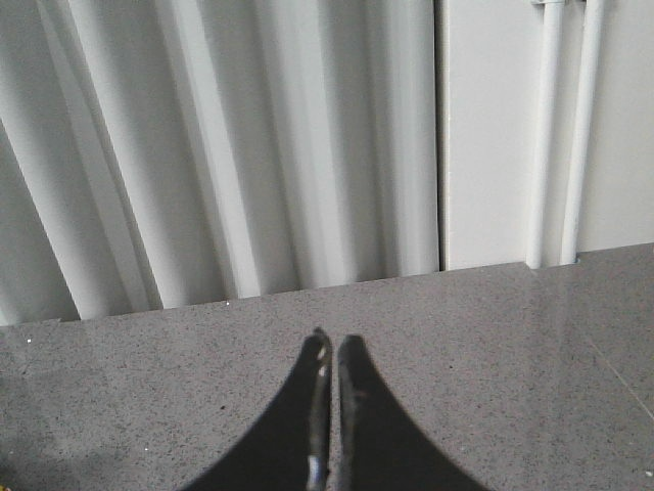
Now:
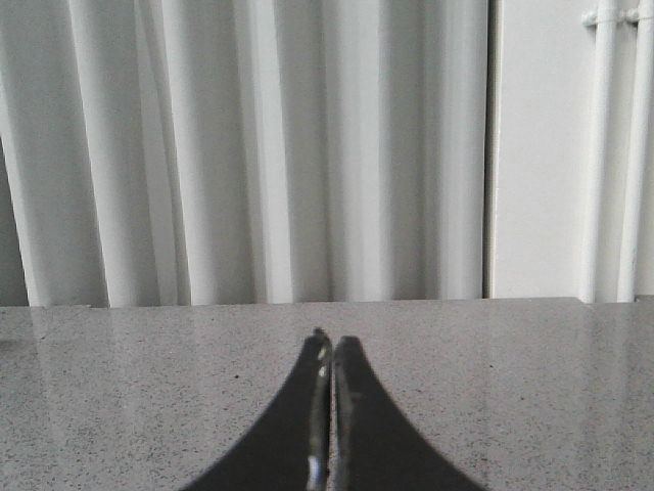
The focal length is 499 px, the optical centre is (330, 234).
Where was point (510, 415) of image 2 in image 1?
[471, 430]
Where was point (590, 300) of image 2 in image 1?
[536, 265]
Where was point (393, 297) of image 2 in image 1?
[357, 279]
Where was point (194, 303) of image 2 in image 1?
[166, 306]
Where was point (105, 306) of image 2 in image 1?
[76, 318]
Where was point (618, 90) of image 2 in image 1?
[565, 70]
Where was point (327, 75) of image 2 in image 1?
[268, 68]
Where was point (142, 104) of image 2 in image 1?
[70, 117]
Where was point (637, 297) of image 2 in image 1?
[578, 256]
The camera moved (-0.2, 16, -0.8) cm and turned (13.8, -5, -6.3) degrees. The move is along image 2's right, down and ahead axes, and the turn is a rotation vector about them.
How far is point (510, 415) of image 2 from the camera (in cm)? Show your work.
In image 1: (471, 430)
Lens distortion: small
With the camera's turn undone = (471, 430) rotated by (-13.8, 5, 6.3) degrees = (510, 616)
Disparity in y = 616 − 415 = 201 px
Pixels from centre = 616 − 234 = 382 px
Depth = (focal length × move down − pixels from centre × move ahead) / disparity = (499 × 16 − 382 × (-0.8)) / 201 = (7984 − (-305.6)) / 201 = 8289.6 / 201 = 41.2 cm
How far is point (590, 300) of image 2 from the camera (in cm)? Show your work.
In image 1: (536, 265)
Lens distortion: small
With the camera's turn undone = (536, 265) rotated by (-13.8, 5, 6.3) degrees = (590, 422)
Disparity in y = 422 − 300 = 122 px
Pixels from centre = 422 − 234 = 188 px
Depth = (focal length × move down − pixels from centre × move ahead) / disparity = (499 × 16 − 188 × (-0.8)) / 122 = (7984 − (-150.4)) / 122 = 8134.4 / 122 = 66.7 cm
